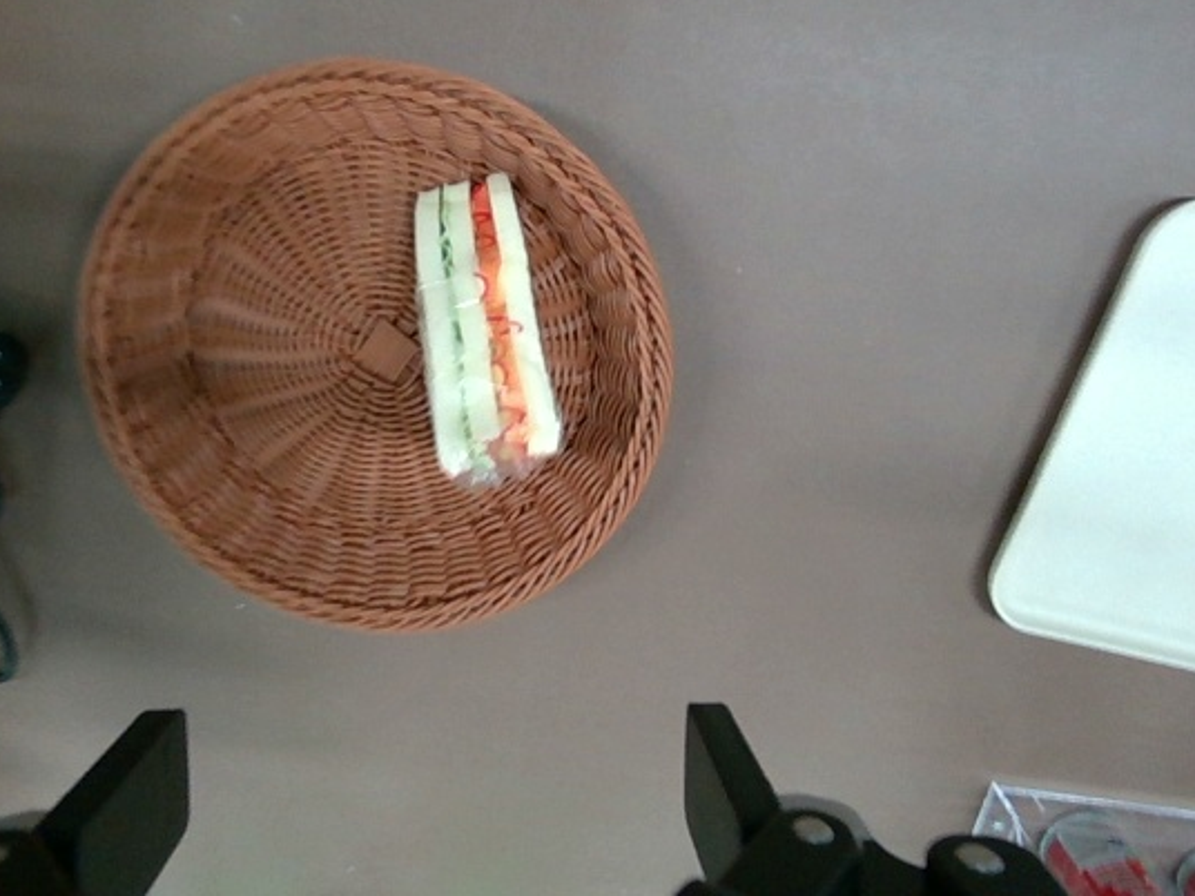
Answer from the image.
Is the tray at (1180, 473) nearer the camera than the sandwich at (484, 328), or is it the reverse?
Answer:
The sandwich is nearer.
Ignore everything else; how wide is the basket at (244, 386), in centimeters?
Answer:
About 28.6 centimeters, judging by the image.
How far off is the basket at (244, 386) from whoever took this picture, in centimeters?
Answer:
I'd say 46.7 centimeters.
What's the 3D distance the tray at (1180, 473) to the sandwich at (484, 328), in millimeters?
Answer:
I get 409 millimeters.
